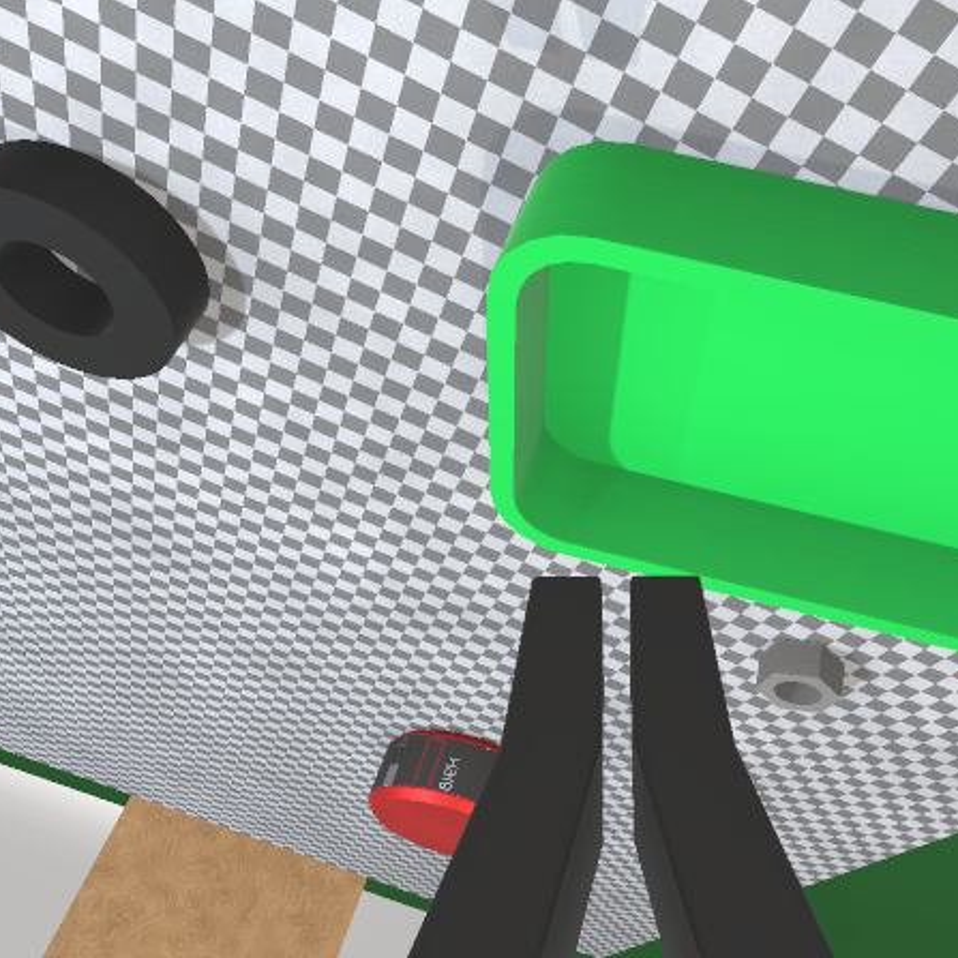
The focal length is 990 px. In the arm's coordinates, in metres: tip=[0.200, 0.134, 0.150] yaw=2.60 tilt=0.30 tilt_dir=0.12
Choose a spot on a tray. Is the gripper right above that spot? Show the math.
Tray: at (896, 425)
Going straight down, the gripper lands at: (743, 144)
Offset right in the picture ≈ 0.047 m
Offset up in the picture ≈ -0.072 m
Picture right, in the arm's axes = (cos(yaw), sin(yaw)) = (cos(2.60), sin(2.60)) = (-0.857, 0.516)
Picture up, in the arm's axes = (-sin(yaw), cos(yaw)) = (-0.516, -0.857)
Move = offset right × picture right + offset up × picture up = 0.047 × (-0.857, 0.516) + (-0.072) × (-0.516, -0.857) = (-0.003, 0.086) m
New position = tip + move = (0.200, 0.134) + (-0.003, 0.086) = (0.197, 0.220) m
Distance to move = √((-0.003)² + 0.086²) = 0.086 m
Lined up (within 0.02 m)? 0.086 ≥ 0.02, so no
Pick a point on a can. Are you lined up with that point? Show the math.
Can: at (431, 785)
Going straight down, the gripper lands at: (743, 144)
Offset right in the picture ≈ -0.107 m
Offset up in the picture ≈ -0.335 m
Picture right, in the arm's axes = (cos(yaw), sin(yaw)) = (cos(2.60), sin(2.60)) = (-0.857, 0.516)
Picture up, in the arm's axes = (-sin(yaw), cos(yaw)) = (-0.516, -0.857)
Move = offset right × picture right + offset up × picture up = -0.107 × (-0.857, 0.516) + (-0.335) × (-0.516, -0.857) = (0.265, 0.232) m
New position = tip + move = (0.200, 0.134) + (0.265, 0.232) = (0.465, 0.366) m
Distance to move = √(0.265² + 0.232²) = 0.352 m
Lined up (within 0.02 m)? 0.352 ≥ 0.02, so no
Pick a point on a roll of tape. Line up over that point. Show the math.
Roll of tape: at (84, 230)
Going straight down, the gripper lands at: (743, 144)
Offset right in the picture ≈ -0.151 m
Offset up in the picture ≈ -0.034 m
Picture right, in the arm's axes = (cos(yaw), sin(yaw)) = (cos(2.60), sin(2.60)) = (-0.857, 0.516)
Picture up, in the arm's axes = (-sin(yaw), cos(yaw)) = (-0.516, -0.857)
Move = offset right × picture right + offset up × picture up = -0.151 × (-0.857, 0.516) + (-0.034) × (-0.516, -0.857) = (0.147, -0.049) m
New position = tip + move = (0.200, 0.134) + (0.147, -0.049) = (0.347, 0.085) m
Distance to move = √(0.147² + (-0.049)²) = 0.155 m
Lined up to begin with (within 0.02 m)? 0.155 ≥ 0.02, so no
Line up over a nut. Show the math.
Nut: at (804, 667)
Going straight down, the gripper lands at: (743, 144)
Offset right in the picture ≈ 0.041 m
Offset up in the picture ≈ -0.190 m
Picture right, in the arm's axes = (cos(yaw), sin(yaw)) = (cos(2.60), sin(2.60)) = (-0.857, 0.516)
Picture up, in the arm's axes = (-sin(yaw), cos(yaw)) = (-0.516, -0.857)
Move = offset right × picture right + offset up × picture up = 0.041 × (-0.857, 0.516) + (-0.190) × (-0.516, -0.857) = (0.063, 0.184) m
New position = tip + move = (0.200, 0.134) + (0.063, 0.184) = (0.263, 0.318) m
Distance to move = √(0.063² + 0.184²) = 0.194 m
Lined up to begin with (within 0.02 m)? 0.194 ≥ 0.02, so no
